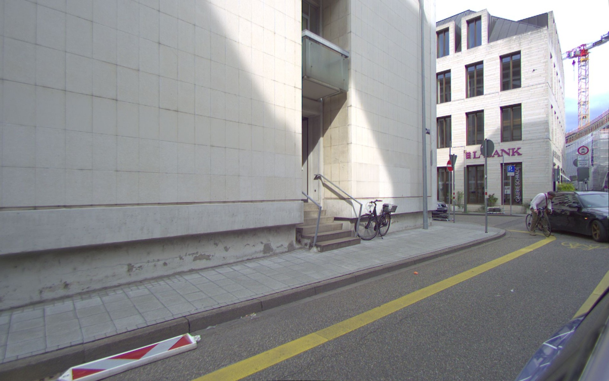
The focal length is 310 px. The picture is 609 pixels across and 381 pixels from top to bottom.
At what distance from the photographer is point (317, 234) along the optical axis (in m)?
7.46

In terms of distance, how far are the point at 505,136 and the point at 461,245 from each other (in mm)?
19258

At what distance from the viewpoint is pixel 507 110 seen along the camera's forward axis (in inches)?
961

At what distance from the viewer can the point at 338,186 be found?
9079 millimetres

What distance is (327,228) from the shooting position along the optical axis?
8.24m

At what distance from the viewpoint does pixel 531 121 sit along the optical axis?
21967 millimetres

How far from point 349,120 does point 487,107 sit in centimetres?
2020

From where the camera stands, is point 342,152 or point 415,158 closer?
point 342,152

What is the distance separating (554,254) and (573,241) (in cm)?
246

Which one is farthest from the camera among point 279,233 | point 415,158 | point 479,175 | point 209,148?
point 479,175

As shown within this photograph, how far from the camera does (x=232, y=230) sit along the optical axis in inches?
242

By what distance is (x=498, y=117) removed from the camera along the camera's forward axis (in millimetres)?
23423

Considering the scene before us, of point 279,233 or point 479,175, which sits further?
point 479,175

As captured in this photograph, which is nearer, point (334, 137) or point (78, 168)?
point (78, 168)

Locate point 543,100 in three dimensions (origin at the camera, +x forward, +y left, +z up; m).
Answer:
(21.51, -16.59, 5.65)

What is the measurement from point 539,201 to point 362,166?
673 cm

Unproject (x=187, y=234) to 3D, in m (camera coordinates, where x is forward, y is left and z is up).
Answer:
(5.49, 1.96, -0.80)

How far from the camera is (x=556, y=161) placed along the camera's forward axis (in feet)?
79.9

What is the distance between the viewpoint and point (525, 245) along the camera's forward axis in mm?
8736

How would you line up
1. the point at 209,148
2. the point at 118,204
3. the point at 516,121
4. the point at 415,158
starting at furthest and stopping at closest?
the point at 516,121, the point at 415,158, the point at 209,148, the point at 118,204

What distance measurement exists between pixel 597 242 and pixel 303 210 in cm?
828

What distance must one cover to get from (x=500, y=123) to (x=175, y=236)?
2525cm

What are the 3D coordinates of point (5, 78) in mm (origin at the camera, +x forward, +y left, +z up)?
(3791, 3554, 1254)
